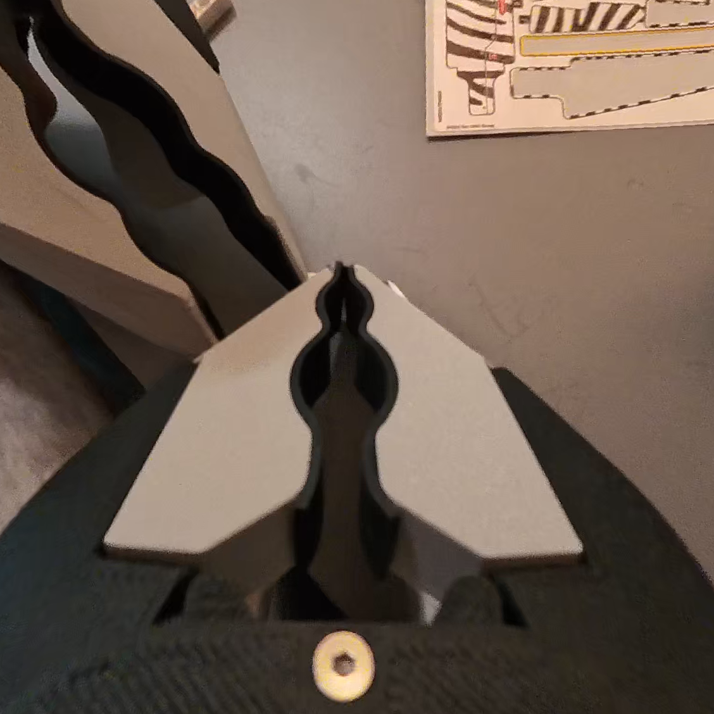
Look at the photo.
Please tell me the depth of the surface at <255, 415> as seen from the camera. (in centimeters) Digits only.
8
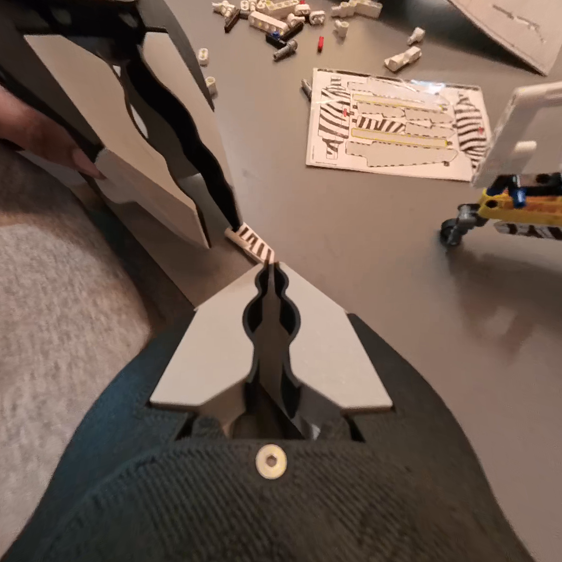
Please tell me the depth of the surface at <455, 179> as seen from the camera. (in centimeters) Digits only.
19
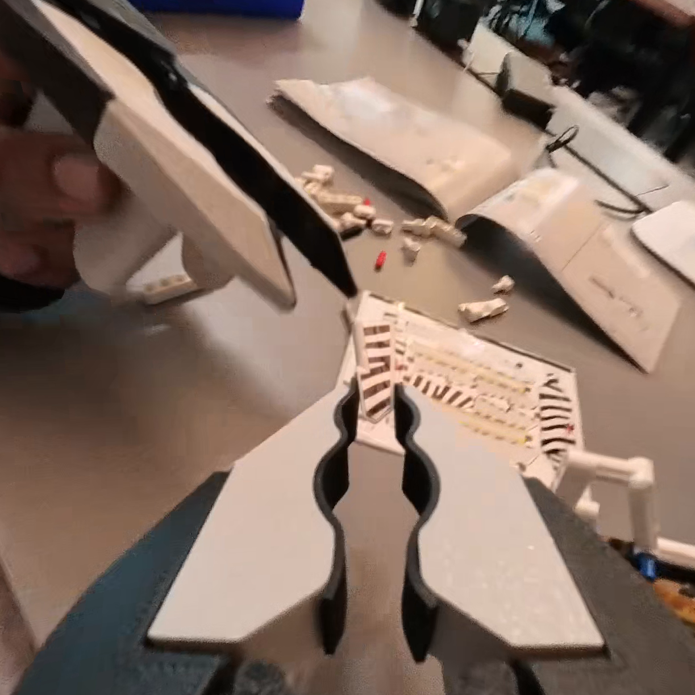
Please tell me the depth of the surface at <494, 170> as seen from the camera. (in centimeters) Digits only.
40
